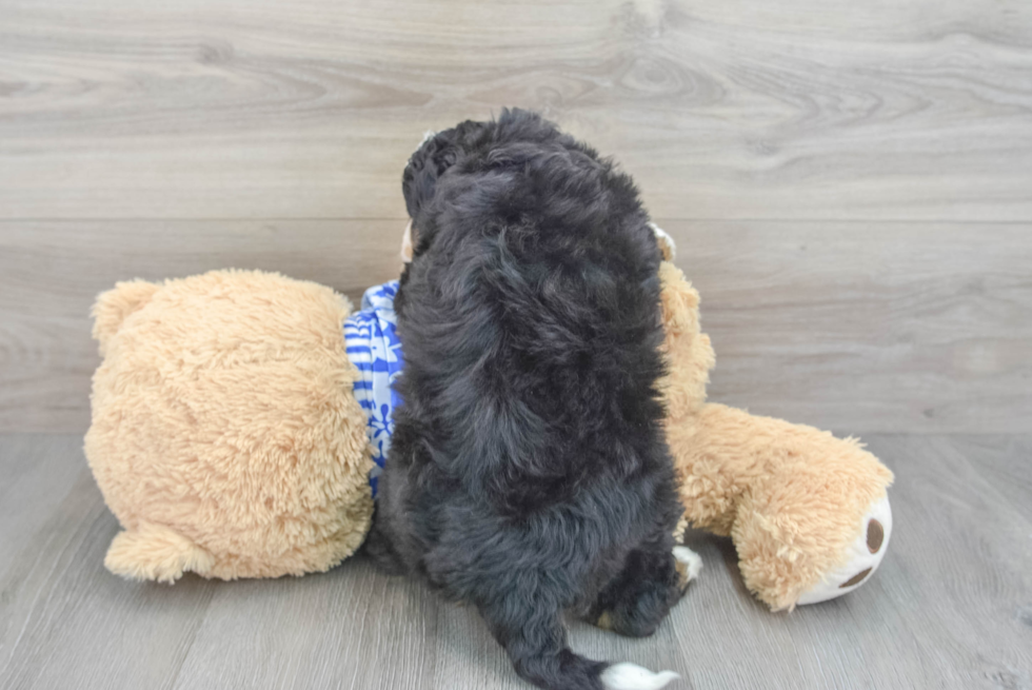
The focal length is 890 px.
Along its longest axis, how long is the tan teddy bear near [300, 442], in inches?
21.9
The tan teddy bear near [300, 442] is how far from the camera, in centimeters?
60.4
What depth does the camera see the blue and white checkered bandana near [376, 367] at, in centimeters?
63.6
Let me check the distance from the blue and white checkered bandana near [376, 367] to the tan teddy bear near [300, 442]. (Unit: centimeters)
7.6
